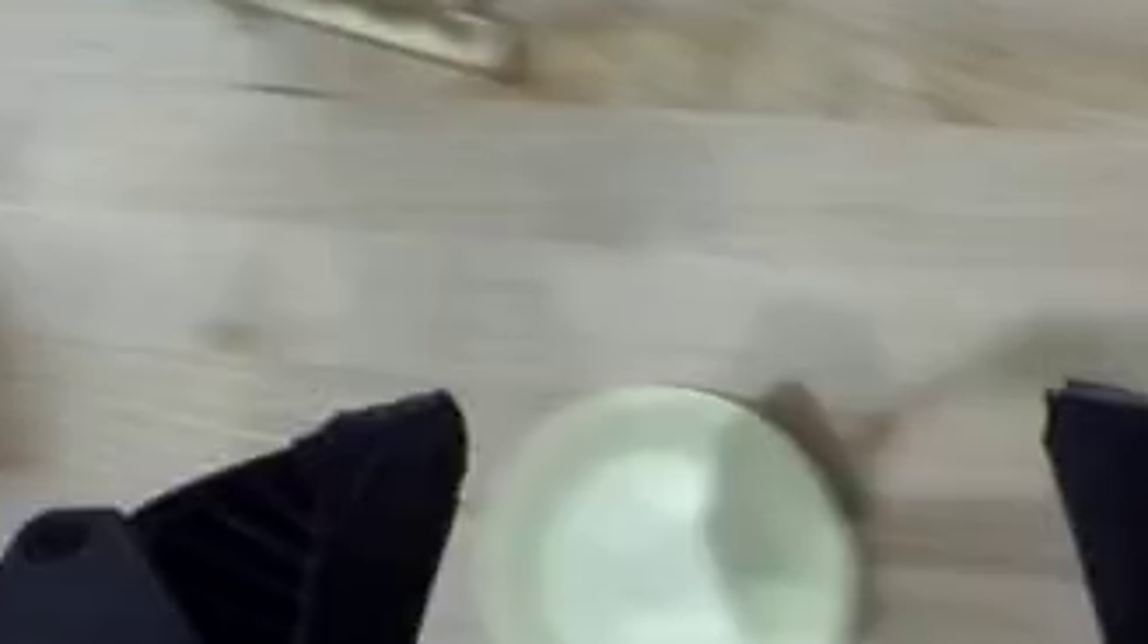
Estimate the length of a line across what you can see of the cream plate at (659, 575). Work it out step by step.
Actual size ~ 12.3 cm
Edges: (474, 575), (862, 575)
Size in the image = 862 - 474 = 388 px
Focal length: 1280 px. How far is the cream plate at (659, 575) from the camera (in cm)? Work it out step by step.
Distance from the camera = focal length * actual size / size in the image = 1280 * 12.3 / 388 = 40.6 cm
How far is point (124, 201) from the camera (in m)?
0.438
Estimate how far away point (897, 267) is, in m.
0.399
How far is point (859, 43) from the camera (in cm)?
40.6
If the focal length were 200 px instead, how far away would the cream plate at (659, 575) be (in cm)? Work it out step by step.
Distance from the camera = focal length * actual size / size in the image = 200 * 12.3 / 388 = 6.3 cm
